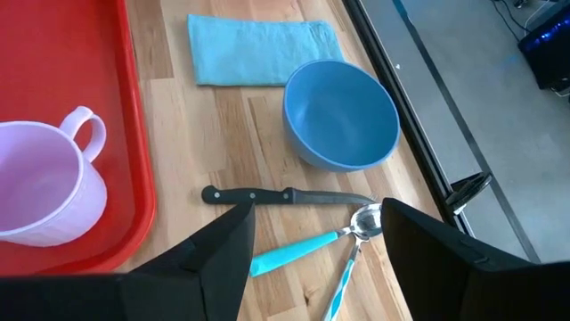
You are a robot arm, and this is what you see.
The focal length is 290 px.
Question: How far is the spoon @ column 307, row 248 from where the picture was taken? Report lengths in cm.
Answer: 32.8

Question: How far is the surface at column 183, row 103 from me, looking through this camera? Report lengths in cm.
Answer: 36.5

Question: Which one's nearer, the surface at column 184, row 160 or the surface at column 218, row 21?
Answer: surface at column 184, row 160

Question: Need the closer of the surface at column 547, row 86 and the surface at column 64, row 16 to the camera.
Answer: surface at column 64, row 16

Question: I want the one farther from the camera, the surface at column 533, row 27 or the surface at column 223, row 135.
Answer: surface at column 533, row 27

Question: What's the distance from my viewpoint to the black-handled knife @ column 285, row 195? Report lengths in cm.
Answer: 34.2

